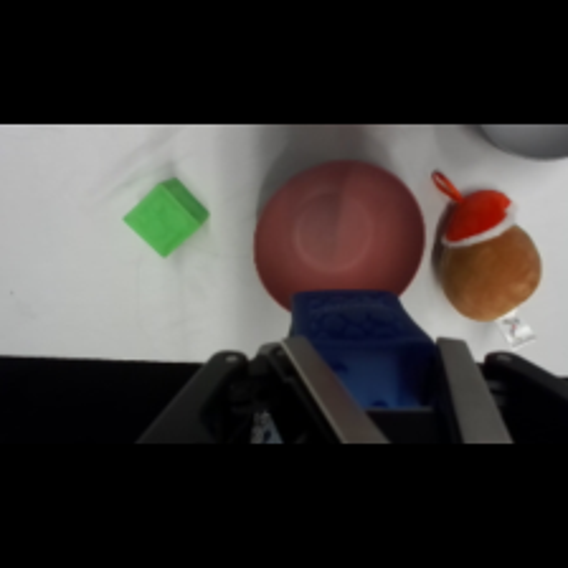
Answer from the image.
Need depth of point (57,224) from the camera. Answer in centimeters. 36.1 cm
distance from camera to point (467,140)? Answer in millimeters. 330 mm
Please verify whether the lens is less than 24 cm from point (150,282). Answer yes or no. no
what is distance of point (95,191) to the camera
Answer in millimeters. 346 mm
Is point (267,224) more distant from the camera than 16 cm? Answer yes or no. yes
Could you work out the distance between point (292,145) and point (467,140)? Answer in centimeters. 18.9 cm
